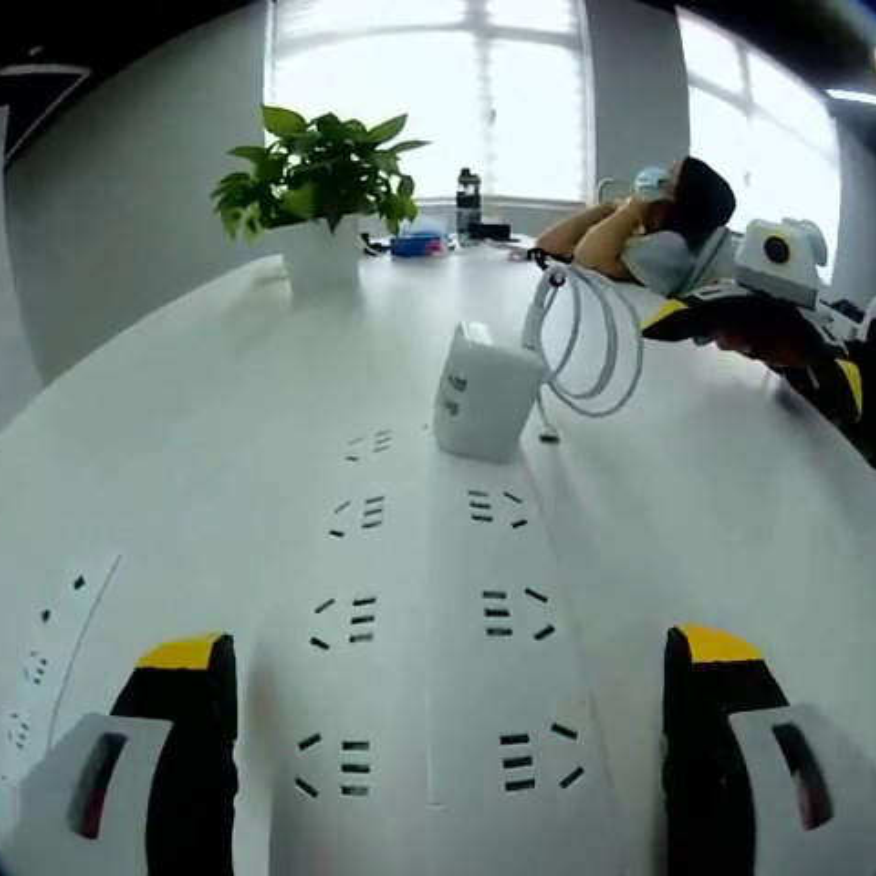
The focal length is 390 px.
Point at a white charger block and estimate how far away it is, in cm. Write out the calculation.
Pixel: (488, 391)
Edge pixels: (441, 379), (531, 410)
Size in the image = sqrt((531 - 441)**2 + (410 - 379)**2) = 95 px
Real size ~ 3.8 cm
Depth = focal length * real size / size in the image = 390 * 3.8 / 95 = 15.6 cm
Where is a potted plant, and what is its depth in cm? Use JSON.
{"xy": [329, 172], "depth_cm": 45.1}
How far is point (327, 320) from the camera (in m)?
0.431
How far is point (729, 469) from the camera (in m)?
0.194
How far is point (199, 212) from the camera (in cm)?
148.4
